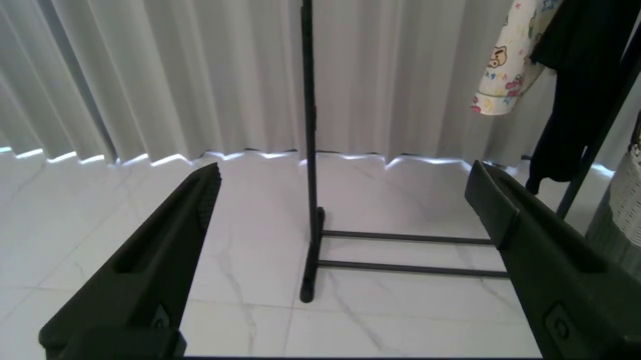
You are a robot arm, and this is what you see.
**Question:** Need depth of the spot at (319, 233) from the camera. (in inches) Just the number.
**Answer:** 45.4

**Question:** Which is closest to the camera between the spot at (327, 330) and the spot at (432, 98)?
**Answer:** spot at (327, 330)

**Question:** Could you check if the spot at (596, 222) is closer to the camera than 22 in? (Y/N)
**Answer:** N.

